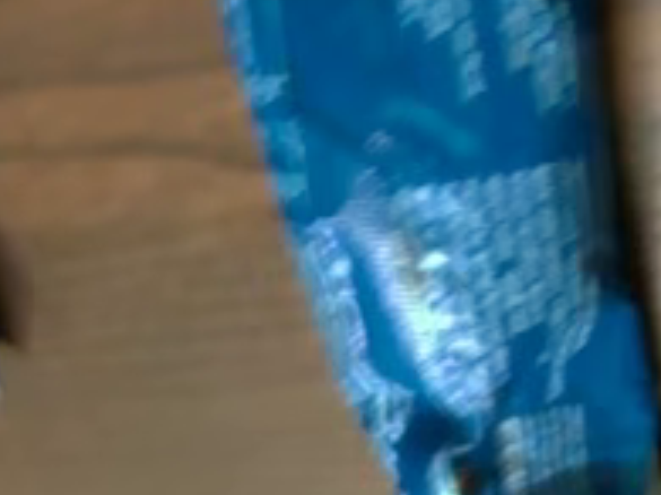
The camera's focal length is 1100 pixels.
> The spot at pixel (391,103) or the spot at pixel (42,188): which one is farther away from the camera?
spot at pixel (42,188)
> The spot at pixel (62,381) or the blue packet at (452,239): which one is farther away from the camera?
spot at pixel (62,381)
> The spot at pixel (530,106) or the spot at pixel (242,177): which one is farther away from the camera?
spot at pixel (242,177)
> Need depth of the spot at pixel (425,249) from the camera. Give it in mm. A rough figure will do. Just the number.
158
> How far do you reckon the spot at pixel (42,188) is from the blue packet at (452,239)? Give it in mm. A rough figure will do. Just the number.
115
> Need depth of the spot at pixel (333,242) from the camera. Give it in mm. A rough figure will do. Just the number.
165
